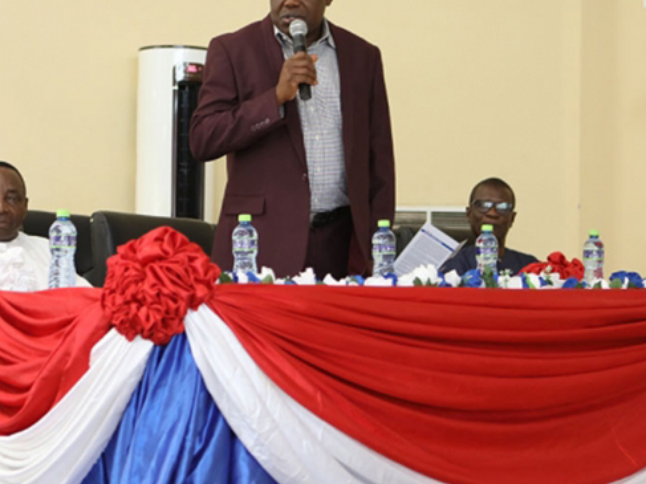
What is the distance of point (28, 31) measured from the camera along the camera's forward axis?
6.28 metres

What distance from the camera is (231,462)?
7.70 ft

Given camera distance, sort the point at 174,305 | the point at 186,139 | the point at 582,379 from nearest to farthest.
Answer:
the point at 174,305, the point at 582,379, the point at 186,139

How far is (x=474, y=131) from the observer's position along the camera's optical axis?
6.69 meters

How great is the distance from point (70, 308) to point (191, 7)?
4225 mm

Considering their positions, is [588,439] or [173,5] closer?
[588,439]

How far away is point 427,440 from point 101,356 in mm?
641

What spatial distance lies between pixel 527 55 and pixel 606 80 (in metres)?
0.45

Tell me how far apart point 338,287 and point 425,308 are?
0.19 meters

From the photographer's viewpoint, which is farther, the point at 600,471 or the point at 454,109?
the point at 454,109

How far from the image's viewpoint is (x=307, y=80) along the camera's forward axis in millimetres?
2883

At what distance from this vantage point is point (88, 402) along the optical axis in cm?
239

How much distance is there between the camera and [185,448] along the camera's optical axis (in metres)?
2.30

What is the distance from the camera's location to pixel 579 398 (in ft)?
9.13

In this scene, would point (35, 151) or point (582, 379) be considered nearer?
point (582, 379)

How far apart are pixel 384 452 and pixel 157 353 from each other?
17.8 inches

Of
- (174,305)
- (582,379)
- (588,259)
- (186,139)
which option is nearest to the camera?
(174,305)

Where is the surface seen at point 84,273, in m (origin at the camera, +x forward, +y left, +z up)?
(4.14, 0.76, -0.10)

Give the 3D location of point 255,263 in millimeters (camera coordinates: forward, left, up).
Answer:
(2955, 153, -48)

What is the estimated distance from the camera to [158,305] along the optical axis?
2.30 metres

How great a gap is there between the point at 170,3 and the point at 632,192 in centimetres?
251

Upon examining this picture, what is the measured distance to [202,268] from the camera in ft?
7.70

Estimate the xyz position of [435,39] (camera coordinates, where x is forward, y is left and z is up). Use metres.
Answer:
(6.70, -0.57, 1.02)
